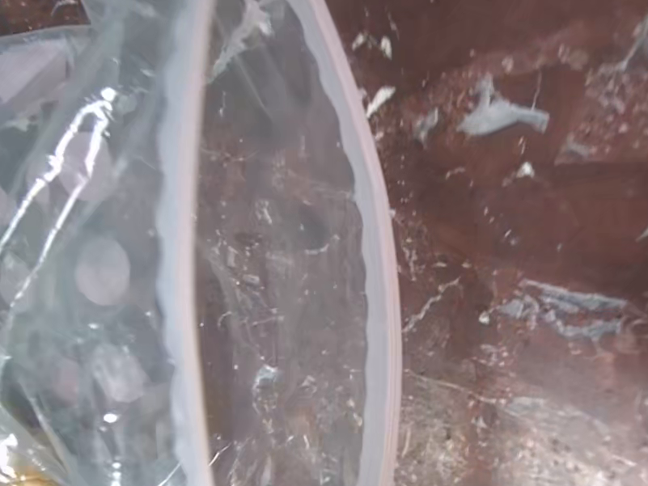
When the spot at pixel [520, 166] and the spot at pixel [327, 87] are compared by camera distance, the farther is the spot at pixel [327, 87].
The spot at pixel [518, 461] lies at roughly 15 cm from the camera.
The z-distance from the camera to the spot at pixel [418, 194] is 17 cm.
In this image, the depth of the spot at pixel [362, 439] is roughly 18 cm.
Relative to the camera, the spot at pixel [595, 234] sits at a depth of 13 cm.
